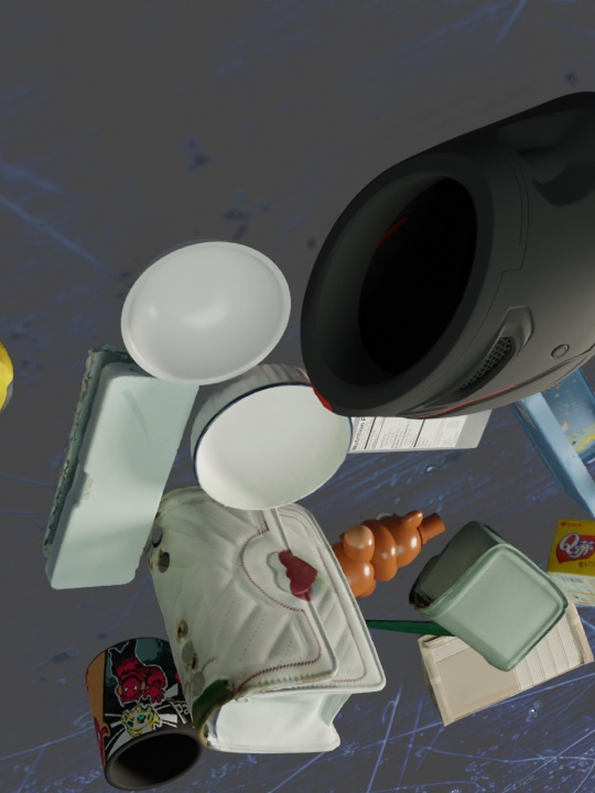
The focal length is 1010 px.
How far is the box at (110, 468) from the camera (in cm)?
72.9
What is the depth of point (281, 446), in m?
0.709
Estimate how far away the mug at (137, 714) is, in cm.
88.3
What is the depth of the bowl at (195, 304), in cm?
66.5
